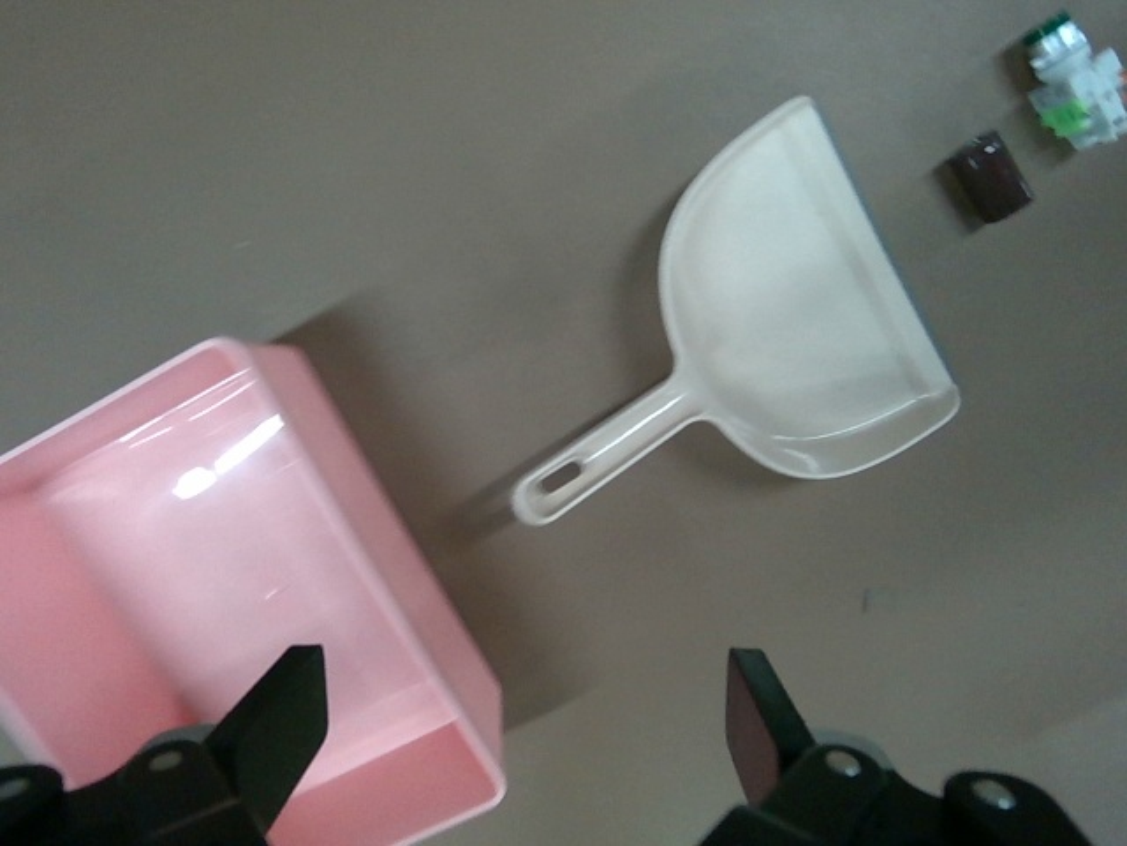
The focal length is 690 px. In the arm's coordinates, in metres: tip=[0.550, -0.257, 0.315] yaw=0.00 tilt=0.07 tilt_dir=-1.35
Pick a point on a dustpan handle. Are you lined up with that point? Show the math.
Dustpan handle: at (589, 462)
Where the gripper would land: (545, 469)
Error right in the image ≈ 0.027 m
Error up in the image ≈ 0.003 m
Image right, in the arm's axes = (cos(yaw), sin(yaw)) = (cos(0.00), sin(0.00)) = (1.000, 0.000)
Image up, in the arm's axes = (-sin(yaw), cos(yaw)) = (0.000, 1.000)
Move = error right × image right + error up × image up = 0.027 × (1.000, 0.000) + 0.003 × (0.000, 1.000) = (0.027, 0.003) m
Target = tip + move = (0.550, -0.257) + (0.027, 0.003) = (0.577, -0.254) m
Length of the move = √(0.027² + 0.003²) = 0.027 m
Lined up (within 0.02 m)? 0.027 ≥ 0.02, so no
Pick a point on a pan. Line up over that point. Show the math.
Pan: at (803, 351)
Where the gripper would land: (545, 469)
Error right in the image ≈ 0.178 m
Error up in the image ≈ 0.063 m
Image right, in the arm's axes = (cos(yaw), sin(yaw)) = (cos(0.00), sin(0.00)) = (1.000, 0.000)
Image up, in the arm's axes = (-sin(yaw), cos(yaw)) = (0.000, 1.000)
Move = error right × image right + error up × image up = 0.178 × (1.000, 0.000) + 0.063 × (0.000, 1.000) = (0.178, 0.063) m
Target = tip + move = (0.550, -0.257) + (0.178, 0.063) = (0.728, -0.194) m
Length of the move = √(0.178² + 0.063²) = 0.189 m
Lined up to begin with (within 0.02 m)? 0.189 ≥ 0.02, so no
